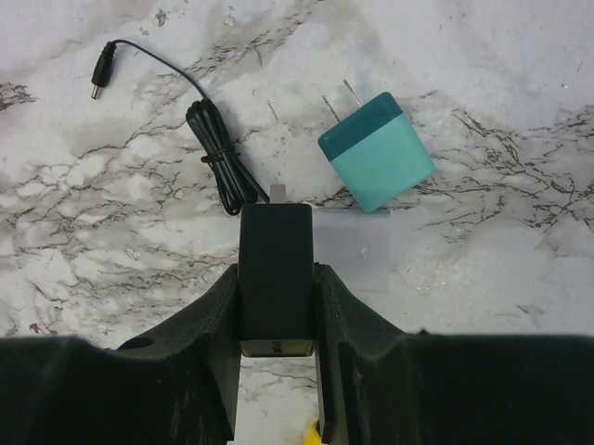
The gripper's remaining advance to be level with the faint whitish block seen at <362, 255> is 0.027 m.
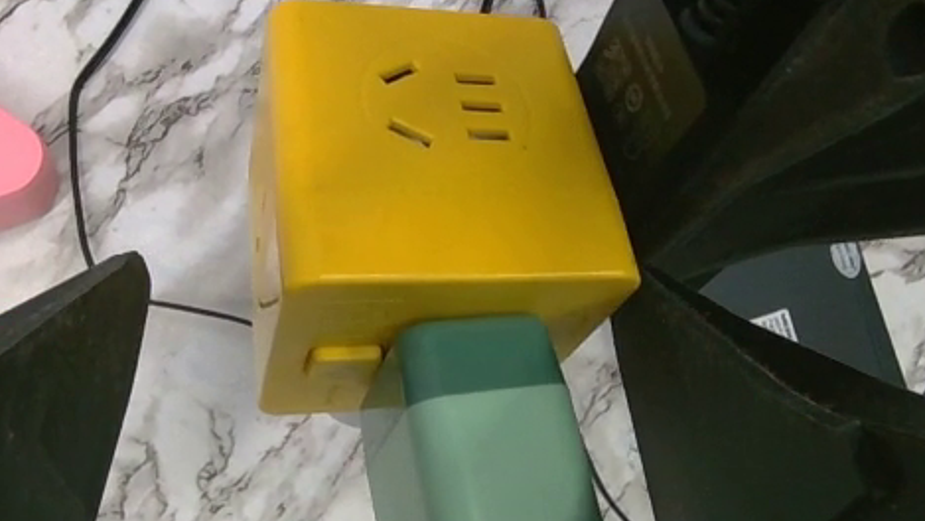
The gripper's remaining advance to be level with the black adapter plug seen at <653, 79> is 0.018 m.
